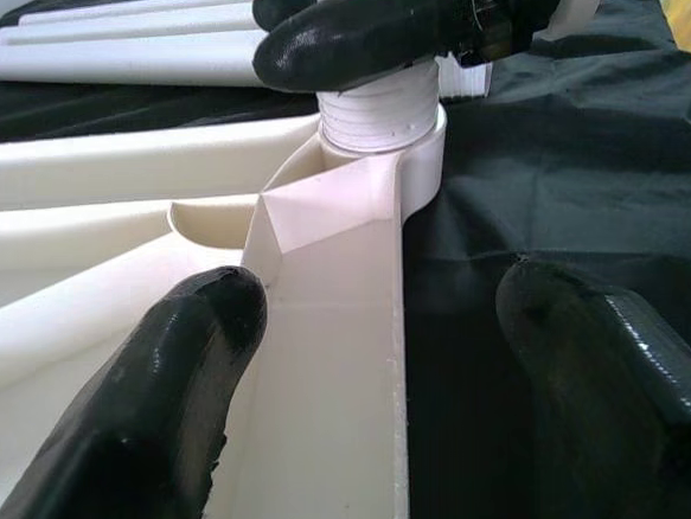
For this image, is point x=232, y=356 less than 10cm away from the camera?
Yes.

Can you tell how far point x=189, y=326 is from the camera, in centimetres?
7.1cm.

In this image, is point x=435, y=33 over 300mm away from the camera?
No.

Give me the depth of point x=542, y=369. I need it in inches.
3.4in.

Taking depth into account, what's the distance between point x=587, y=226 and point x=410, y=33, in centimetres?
12.3cm.

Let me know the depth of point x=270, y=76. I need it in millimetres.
151mm.

